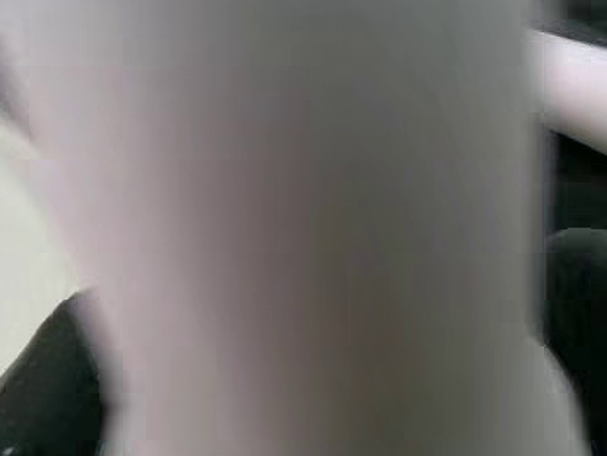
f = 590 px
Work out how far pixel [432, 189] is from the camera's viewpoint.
The camera is 2.4 inches from pixel [432, 189].
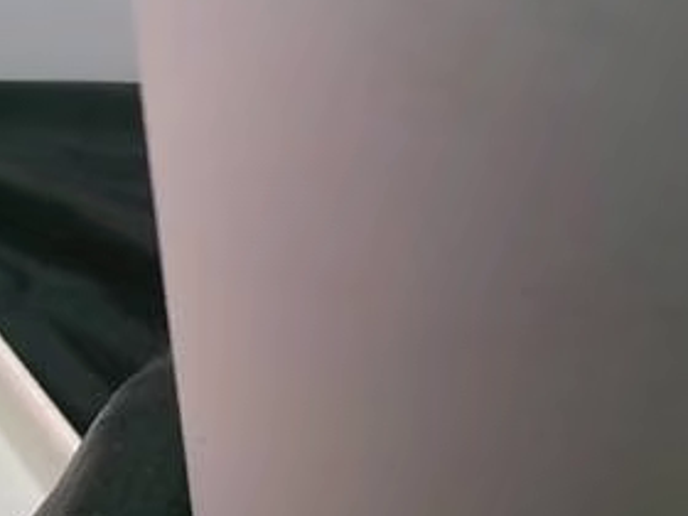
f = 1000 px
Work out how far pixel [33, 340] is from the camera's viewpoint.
The camera is 13.3 inches from pixel [33, 340].
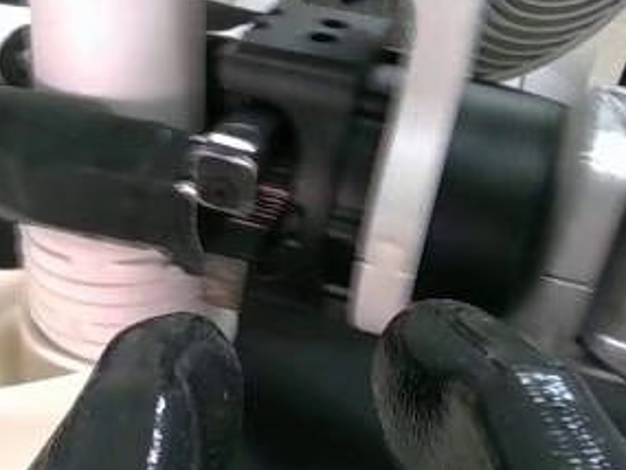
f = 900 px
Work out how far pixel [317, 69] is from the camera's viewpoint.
The camera is 6.2 inches from pixel [317, 69].
